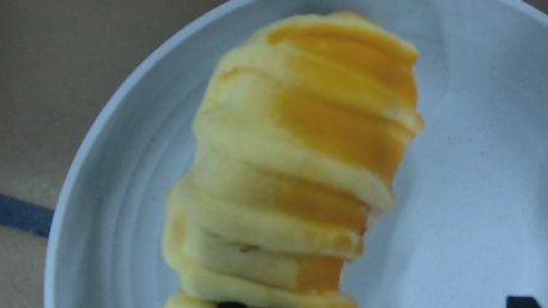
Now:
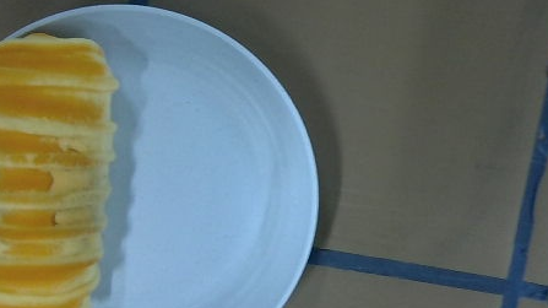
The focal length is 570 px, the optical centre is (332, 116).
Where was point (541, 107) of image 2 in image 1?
out of view
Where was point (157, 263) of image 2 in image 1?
out of view
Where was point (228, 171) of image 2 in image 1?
[508, 253]
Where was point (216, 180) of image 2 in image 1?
[487, 265]
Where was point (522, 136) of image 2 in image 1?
out of view
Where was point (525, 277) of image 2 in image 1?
out of view
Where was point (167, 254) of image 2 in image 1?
out of view
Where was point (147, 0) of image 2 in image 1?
out of view
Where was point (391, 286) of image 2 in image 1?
out of view
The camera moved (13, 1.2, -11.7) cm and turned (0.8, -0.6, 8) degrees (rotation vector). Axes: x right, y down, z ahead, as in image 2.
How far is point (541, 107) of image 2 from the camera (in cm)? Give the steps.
Match in image 1: out of view, so can't triangulate
Estimated depth ≈ 33.6 cm
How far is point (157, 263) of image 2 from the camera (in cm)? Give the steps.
Match in image 1: out of view, so can't triangulate
Estimated depth ≈ 32.1 cm
